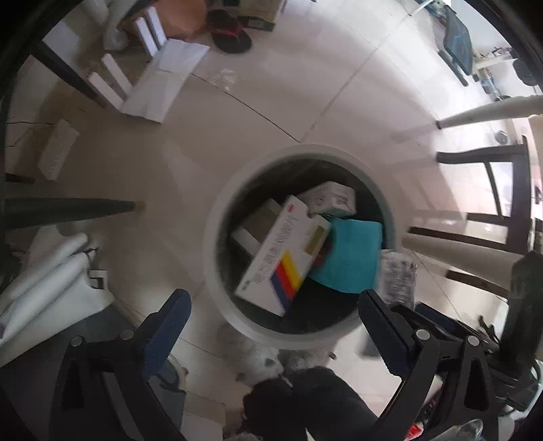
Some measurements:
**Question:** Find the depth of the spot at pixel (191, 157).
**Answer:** I'd say 0.446 m.

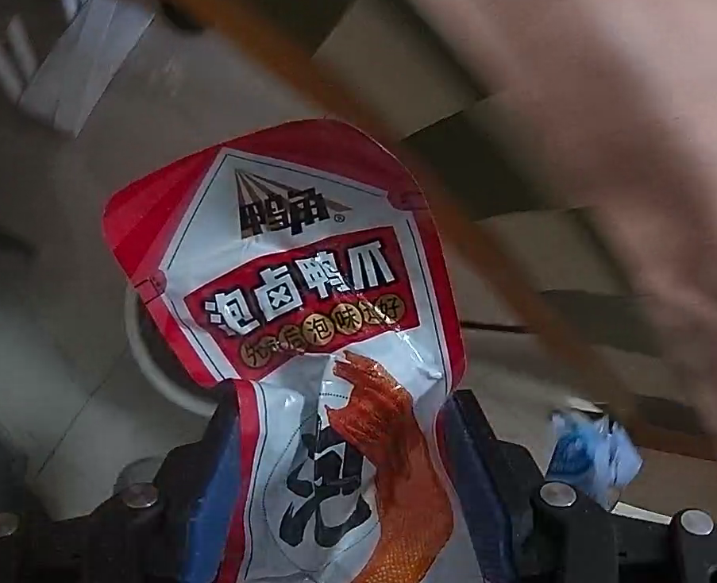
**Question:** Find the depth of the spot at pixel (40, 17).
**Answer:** I'd say 0.640 m.

